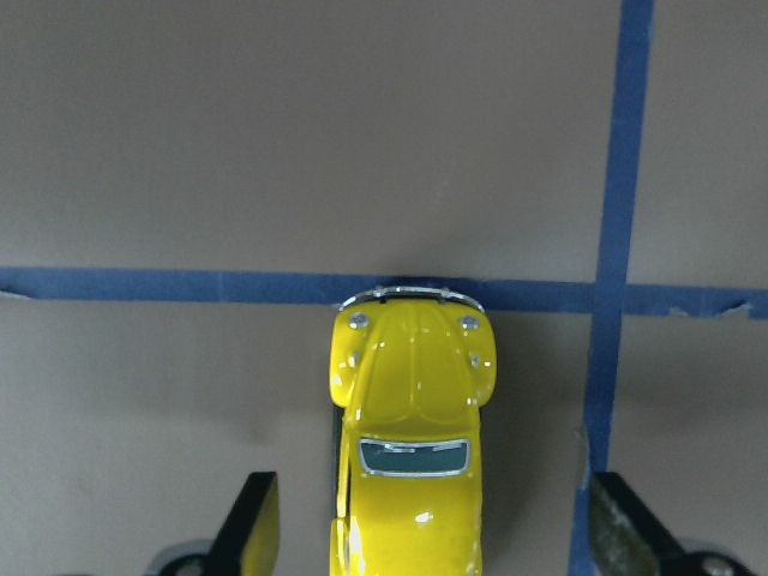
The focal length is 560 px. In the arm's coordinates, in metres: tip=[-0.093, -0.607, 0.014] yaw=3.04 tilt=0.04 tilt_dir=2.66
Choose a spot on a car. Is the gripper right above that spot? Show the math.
Car: at (409, 433)
Spot straight below the gripper: (430, 489)
Error right in the picture ≈ -0.006 m
Error up in the picture ≈ 0.020 m
Picture right, in the arm's axes = (cos(yaw), sin(yaw)) = (cos(3.04), sin(3.04)) = (-0.995, 0.101)
Picture up, in the arm's axes = (-sin(yaw), cos(yaw)) = (-0.101, -0.995)
Move = error right · picture right + error up · picture up = -0.006 · (-0.995, 0.101) + 0.020 · (-0.101, -0.995) = (0.004, -0.021) m
New position = tip + move = (-0.093, -0.607) + (0.004, -0.021) = (-0.089, -0.628) m
Distance to move = √(0.004² + (-0.021)²) = 0.021 m
Lined up (within 0.02 m)? 0.021 ≥ 0.02, so no
